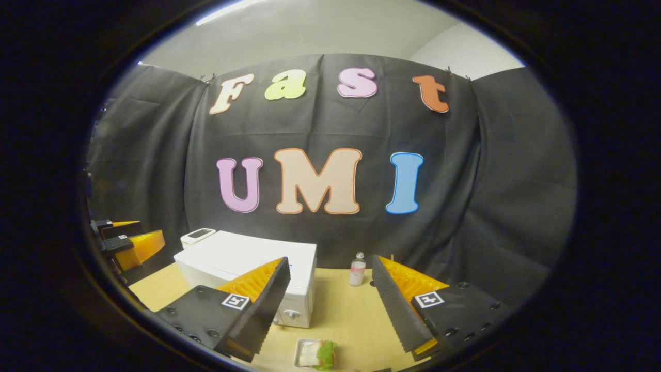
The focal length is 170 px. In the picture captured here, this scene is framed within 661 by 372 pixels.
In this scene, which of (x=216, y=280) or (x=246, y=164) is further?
(x=246, y=164)

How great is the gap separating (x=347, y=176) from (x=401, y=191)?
242mm

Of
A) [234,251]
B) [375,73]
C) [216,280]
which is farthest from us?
[375,73]

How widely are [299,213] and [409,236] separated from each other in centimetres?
51.2

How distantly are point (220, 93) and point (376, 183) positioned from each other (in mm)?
996

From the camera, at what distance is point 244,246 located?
1.551 ft

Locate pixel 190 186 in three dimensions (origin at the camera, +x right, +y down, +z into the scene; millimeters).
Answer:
(-791, -32, 691)

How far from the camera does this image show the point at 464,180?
2.030 ft

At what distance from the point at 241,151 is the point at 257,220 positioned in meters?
0.377

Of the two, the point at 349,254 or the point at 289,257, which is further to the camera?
the point at 349,254

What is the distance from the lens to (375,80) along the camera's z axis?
0.592 meters

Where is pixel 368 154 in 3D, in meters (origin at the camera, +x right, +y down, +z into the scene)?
(0.152, -0.166, 0.631)

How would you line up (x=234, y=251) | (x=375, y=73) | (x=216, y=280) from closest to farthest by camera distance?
1. (x=216, y=280)
2. (x=234, y=251)
3. (x=375, y=73)

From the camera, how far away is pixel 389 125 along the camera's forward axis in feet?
1.998

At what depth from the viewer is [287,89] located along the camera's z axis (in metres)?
0.620

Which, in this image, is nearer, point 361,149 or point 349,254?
point 361,149

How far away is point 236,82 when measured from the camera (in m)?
0.608

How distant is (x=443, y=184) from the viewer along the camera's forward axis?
62.9 centimetres

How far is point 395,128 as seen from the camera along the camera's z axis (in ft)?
1.996

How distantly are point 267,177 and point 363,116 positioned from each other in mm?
500

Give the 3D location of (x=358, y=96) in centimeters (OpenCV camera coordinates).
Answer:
(12.5, -47.1, 60.9)

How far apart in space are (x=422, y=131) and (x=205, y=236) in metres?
1.024

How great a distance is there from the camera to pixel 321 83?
608 mm
